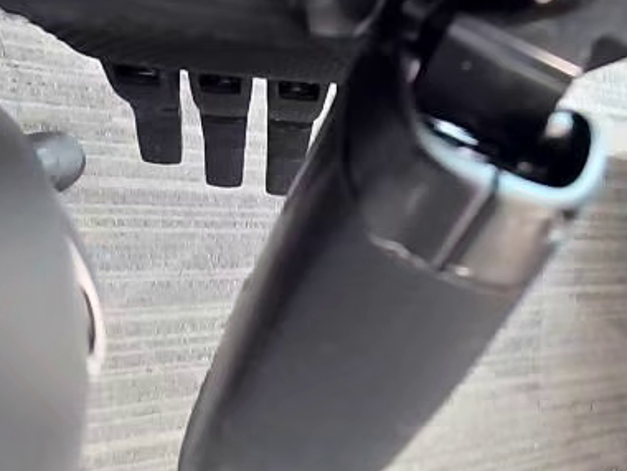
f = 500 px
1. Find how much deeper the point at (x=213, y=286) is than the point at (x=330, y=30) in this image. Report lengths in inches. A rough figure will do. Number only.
24
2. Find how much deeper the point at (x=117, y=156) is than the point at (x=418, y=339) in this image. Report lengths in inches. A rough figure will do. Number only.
21
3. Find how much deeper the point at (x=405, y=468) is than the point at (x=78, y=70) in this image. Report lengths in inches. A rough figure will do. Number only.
8
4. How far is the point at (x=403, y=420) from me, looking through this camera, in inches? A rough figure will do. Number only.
3
